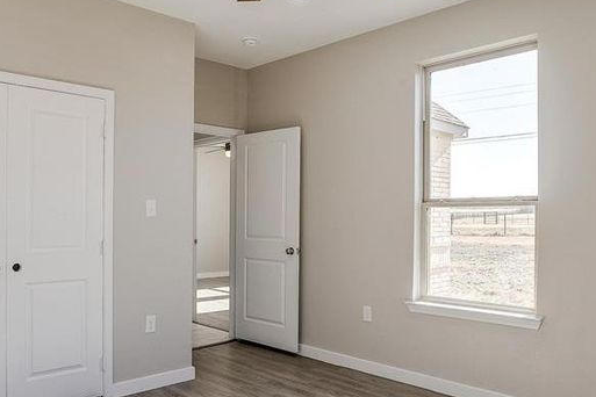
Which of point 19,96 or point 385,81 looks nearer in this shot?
point 19,96

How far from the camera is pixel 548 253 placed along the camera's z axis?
3410mm

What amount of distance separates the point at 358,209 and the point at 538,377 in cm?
180

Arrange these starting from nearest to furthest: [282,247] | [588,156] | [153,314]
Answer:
[588,156] < [153,314] < [282,247]

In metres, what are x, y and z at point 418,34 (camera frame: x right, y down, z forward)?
(0.89, -1.21, 4.11)

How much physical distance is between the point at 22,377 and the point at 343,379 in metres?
2.27

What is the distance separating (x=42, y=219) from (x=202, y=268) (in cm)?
740

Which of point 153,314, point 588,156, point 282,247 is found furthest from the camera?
point 282,247

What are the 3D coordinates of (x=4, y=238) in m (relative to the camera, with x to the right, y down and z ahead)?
(-1.77, 0.24, 3.18)

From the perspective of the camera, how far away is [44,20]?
343 centimetres

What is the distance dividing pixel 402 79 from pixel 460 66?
426 mm

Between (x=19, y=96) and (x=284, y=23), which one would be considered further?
(x=284, y=23)

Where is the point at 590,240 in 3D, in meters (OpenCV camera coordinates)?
(1.72, 0.25, 3.24)

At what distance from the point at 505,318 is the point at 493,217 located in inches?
26.9

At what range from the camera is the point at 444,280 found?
13.1 ft

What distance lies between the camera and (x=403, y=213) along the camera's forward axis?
4.15 meters

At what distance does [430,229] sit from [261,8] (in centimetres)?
202

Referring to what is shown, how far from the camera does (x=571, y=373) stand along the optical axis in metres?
3.26

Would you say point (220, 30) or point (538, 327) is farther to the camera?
point (220, 30)

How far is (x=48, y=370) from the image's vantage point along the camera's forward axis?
3349 millimetres

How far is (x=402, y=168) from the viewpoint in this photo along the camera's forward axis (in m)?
4.17

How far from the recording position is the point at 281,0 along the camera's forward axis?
12.3 ft

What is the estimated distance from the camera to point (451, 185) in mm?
3999
